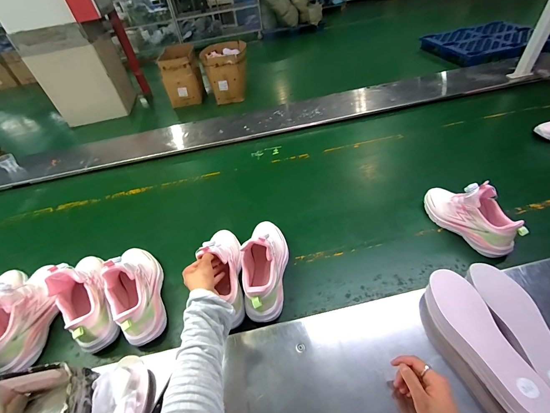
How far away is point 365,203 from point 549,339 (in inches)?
18.38

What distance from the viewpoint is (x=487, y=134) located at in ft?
3.380

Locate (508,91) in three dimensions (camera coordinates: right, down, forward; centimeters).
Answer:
(100.2, -49.3, 116.9)

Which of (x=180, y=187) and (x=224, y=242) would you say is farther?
(x=180, y=187)

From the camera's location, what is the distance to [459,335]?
467 millimetres

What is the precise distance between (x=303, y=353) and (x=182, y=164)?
82.9 cm

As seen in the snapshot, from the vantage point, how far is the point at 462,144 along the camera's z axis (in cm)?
105.5

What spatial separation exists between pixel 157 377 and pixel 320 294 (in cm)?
38.0

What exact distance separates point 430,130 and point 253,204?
32.71 inches

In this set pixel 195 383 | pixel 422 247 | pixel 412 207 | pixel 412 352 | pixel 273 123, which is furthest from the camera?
pixel 273 123

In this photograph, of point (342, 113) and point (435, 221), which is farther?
point (342, 113)

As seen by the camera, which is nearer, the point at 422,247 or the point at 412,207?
the point at 422,247

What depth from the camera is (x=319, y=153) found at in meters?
1.031

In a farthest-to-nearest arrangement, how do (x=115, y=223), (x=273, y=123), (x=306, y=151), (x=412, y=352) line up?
1. (x=273, y=123)
2. (x=306, y=151)
3. (x=115, y=223)
4. (x=412, y=352)

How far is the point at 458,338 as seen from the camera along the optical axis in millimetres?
472

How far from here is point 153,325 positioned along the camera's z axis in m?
0.578

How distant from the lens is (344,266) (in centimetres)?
67.6

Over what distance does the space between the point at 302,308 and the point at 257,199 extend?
1.379 ft

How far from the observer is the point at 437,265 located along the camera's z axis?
64.0 cm

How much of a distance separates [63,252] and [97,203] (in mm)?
204

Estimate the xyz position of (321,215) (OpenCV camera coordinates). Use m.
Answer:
(0.141, 0.027, 0.828)

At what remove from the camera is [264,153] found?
1070mm

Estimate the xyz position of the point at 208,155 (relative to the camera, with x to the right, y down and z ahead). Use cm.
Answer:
(-26.7, -20.4, 108.5)
